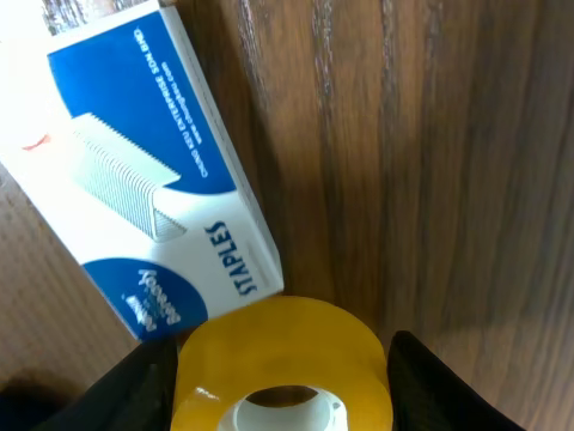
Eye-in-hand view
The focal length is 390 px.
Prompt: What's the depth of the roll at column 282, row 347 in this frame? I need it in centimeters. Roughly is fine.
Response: The roll at column 282, row 347 appears at a camera distance of 8cm.

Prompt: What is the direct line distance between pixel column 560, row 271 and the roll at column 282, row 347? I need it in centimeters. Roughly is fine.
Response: Between pixel column 560, row 271 and the roll at column 282, row 347, the distance is 7cm.

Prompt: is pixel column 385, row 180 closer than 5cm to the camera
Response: nope

